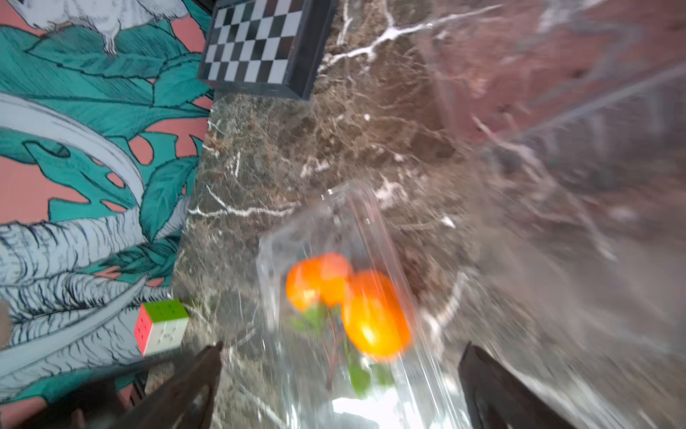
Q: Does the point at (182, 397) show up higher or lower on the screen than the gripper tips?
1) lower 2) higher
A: 1
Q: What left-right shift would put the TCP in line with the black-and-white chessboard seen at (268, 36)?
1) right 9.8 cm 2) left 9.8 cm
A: 2
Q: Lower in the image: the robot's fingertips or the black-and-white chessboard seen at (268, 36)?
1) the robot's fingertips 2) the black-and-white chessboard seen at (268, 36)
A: 1
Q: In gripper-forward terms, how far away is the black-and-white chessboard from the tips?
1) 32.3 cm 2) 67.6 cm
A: 1
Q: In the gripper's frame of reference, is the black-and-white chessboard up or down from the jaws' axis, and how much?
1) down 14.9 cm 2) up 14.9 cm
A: 2
